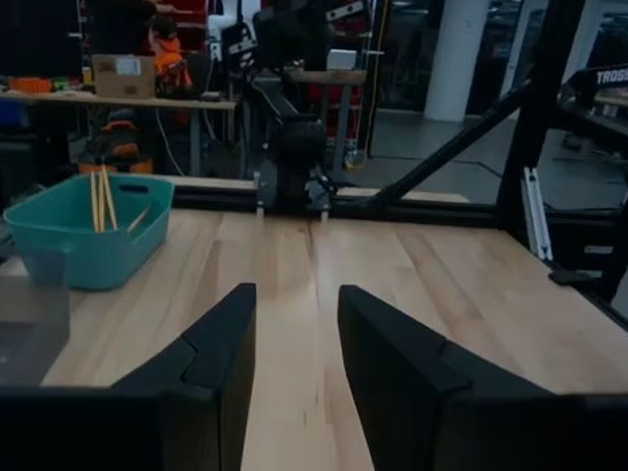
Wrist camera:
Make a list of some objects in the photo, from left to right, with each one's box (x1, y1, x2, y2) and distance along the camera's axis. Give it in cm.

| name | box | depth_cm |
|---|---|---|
| teal plastic basket | [4, 174, 174, 290] | 56.7 |
| orange black backpack | [78, 121, 153, 173] | 254.8 |
| cardboard box | [93, 55, 156, 99] | 258.0 |

